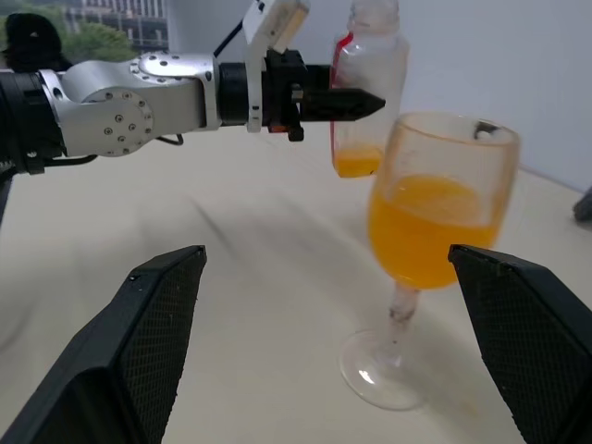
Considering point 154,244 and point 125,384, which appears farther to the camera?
point 154,244

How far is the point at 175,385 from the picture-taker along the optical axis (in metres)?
0.078

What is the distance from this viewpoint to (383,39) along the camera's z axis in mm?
271

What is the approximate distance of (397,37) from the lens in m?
0.276

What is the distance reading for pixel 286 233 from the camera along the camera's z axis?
39.7 centimetres

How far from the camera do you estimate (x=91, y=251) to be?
13.54 inches

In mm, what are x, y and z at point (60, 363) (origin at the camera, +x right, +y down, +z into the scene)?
(-37, 22, 58)

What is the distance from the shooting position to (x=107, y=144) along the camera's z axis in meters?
0.269

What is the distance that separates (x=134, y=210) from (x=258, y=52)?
241 mm

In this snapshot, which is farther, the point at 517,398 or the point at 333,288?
the point at 333,288

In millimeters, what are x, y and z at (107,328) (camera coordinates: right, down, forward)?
(-31, 18, 62)

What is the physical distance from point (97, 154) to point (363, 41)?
0.218 m

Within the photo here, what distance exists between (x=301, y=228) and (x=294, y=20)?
0.711 feet

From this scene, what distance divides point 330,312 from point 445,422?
0.360ft

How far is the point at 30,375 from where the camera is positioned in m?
0.236

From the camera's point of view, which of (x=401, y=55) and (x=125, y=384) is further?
(x=401, y=55)

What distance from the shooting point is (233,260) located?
0.349 m
